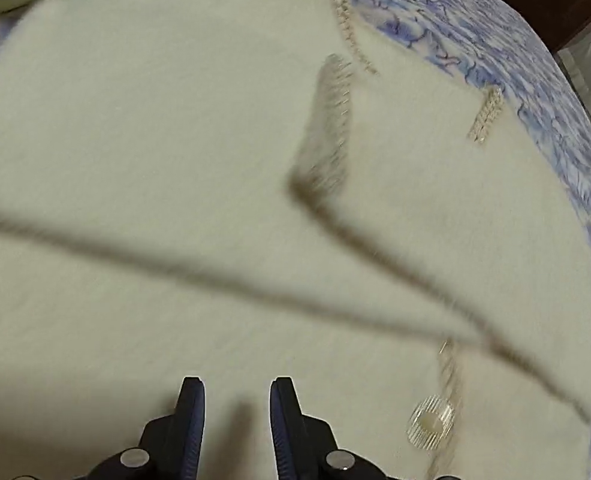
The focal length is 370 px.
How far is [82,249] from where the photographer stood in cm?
13.6

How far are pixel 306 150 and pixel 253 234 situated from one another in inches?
2.52

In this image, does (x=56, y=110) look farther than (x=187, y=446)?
Yes

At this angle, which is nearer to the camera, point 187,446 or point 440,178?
point 187,446

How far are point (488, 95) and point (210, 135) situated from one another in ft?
1.039

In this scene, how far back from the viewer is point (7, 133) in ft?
0.442

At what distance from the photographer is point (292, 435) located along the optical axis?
0.271 ft

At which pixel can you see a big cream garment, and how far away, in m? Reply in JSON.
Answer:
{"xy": [127, 202], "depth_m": 0.152}

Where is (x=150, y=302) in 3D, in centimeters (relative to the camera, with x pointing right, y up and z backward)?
(-6.0, -2.5, -14.3)

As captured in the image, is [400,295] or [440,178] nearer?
[400,295]

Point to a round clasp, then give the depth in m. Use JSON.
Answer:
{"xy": [432, 420], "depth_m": 0.169}

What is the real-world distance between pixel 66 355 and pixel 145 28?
20.4 centimetres

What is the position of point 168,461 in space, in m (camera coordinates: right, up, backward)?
(-0.027, -0.049, -0.068)

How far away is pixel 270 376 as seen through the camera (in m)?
0.149

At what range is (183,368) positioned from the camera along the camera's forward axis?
13.7cm

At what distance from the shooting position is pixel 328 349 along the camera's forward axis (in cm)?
16.4

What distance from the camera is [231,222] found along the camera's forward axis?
0.558ft

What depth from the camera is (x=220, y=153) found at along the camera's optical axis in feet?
0.601

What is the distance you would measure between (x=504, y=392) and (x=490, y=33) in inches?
26.65
